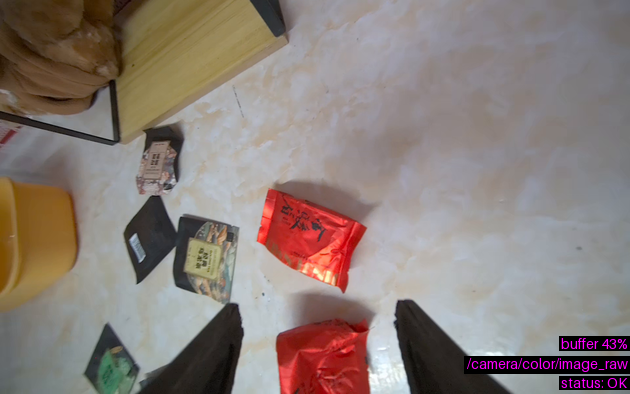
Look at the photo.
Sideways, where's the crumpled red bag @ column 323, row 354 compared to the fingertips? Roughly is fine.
Roughly 5 mm to the right for the crumpled red bag @ column 323, row 354.

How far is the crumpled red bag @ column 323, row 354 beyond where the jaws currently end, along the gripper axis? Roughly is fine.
Roughly 39 mm.

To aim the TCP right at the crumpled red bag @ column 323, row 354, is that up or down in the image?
I'd say down.

